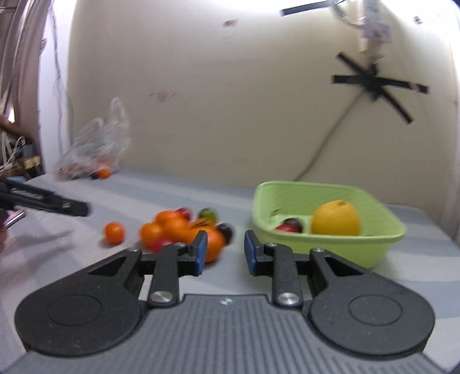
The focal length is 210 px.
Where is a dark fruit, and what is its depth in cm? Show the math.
Location: (224, 227)
Edge pixels: (221, 223), (231, 240)
Apparent size = √((231 - 221)² + (240 - 223)²) = 20 px
Actual size ≈ 2.5 cm
Depth = focal length × actual size / apparent size = 210 × 2.5 / 20 = 26.2 cm
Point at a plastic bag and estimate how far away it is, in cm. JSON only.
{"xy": [98, 148], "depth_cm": 54.9}
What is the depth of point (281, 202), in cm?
33.3
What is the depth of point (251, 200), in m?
0.415
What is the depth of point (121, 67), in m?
0.540
